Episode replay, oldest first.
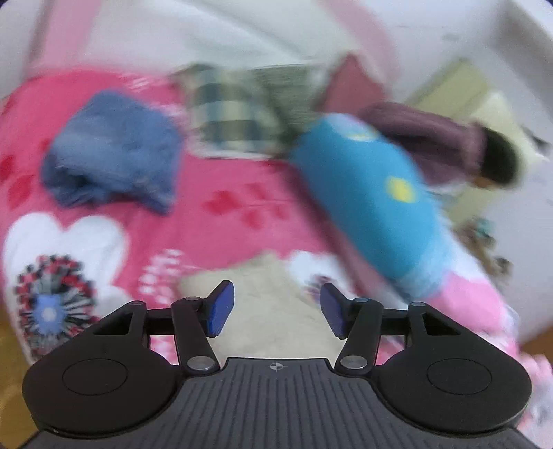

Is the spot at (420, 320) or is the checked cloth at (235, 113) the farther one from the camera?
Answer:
The checked cloth at (235, 113).
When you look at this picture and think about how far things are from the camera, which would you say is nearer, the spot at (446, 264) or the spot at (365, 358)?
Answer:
The spot at (365, 358).
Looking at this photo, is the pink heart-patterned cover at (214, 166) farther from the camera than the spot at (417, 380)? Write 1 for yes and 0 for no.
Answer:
1
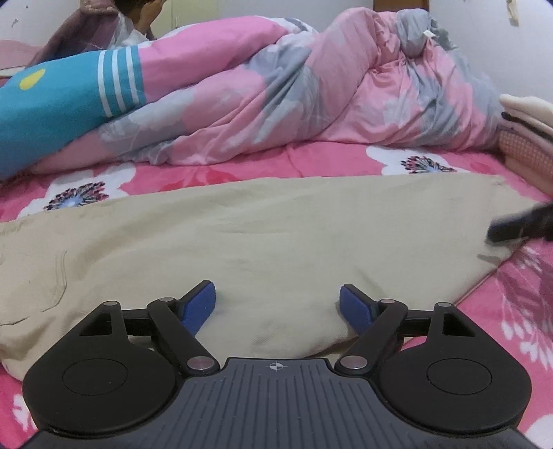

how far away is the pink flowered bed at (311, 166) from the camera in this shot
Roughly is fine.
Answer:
Approx. 0.38 m.
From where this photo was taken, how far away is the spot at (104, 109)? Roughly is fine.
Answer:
Approx. 0.31 m.
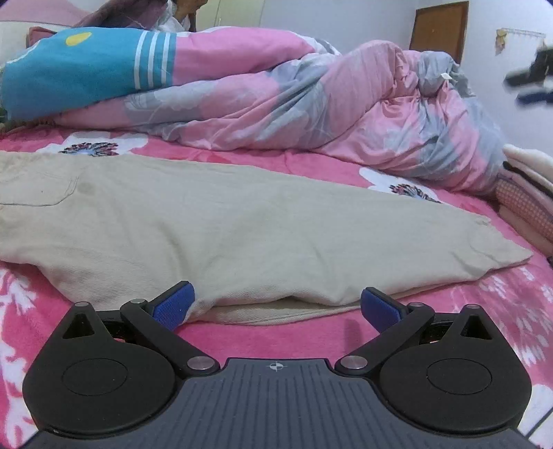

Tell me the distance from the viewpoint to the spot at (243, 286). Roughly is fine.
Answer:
Approx. 0.15 m.
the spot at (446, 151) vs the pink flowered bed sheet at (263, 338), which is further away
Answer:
The spot at (446, 151).
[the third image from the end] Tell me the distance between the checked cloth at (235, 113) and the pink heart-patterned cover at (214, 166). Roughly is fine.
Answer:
Approx. 0.15 m.
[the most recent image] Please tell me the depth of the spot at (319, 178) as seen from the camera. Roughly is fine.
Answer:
Approx. 0.40 m.
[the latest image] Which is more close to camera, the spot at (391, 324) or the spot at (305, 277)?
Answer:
The spot at (391, 324).
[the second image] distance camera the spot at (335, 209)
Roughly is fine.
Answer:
Approx. 0.26 m.
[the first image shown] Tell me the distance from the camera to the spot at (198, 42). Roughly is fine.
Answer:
Approx. 0.49 m.
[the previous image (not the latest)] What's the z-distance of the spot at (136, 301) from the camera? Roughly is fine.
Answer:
Approx. 0.15 m.
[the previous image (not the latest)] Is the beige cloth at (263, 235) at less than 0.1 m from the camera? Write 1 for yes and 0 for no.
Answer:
0
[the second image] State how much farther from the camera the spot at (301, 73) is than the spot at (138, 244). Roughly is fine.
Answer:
Approx. 0.17 m.
